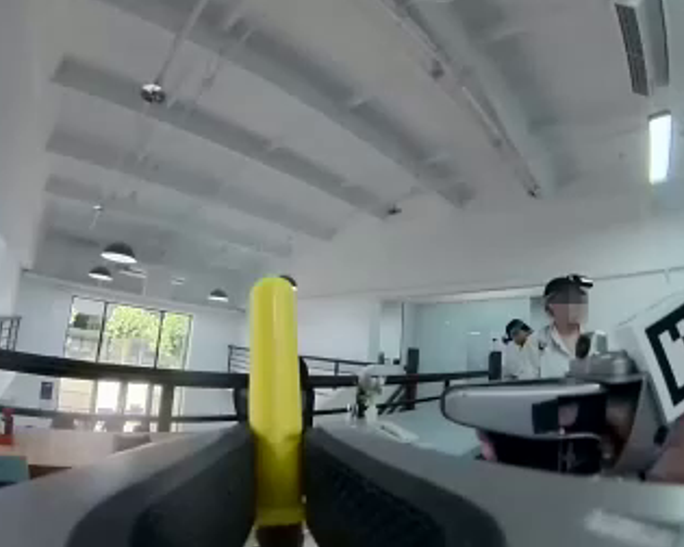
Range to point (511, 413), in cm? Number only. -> 20.6
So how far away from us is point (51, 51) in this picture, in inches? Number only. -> 79.8
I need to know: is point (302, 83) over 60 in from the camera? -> yes
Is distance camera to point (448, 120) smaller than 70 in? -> no
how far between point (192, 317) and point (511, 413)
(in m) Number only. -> 6.458
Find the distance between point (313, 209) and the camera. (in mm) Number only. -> 5907
